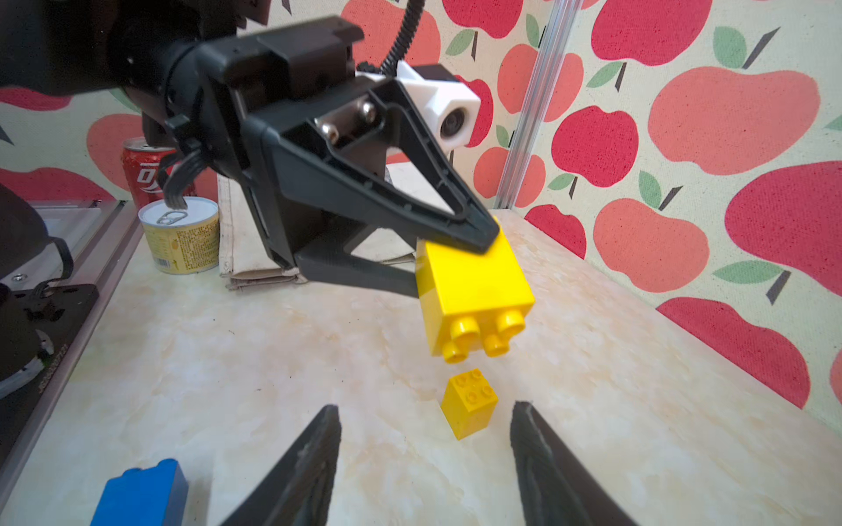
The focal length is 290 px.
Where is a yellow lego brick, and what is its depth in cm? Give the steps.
Pixel: (469, 402)
Endpoints: (456, 376), (482, 428)
Size in the image = √((482 − 456)² + (428 − 376)²) = 58 px
Actual size ≈ 5.1 cm
Depth = focal length × actual size / size in the image = 290 × 5.1 / 58 = 25.5 cm
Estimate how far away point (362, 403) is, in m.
0.266
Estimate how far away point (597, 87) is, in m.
0.578
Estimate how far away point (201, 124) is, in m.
0.114
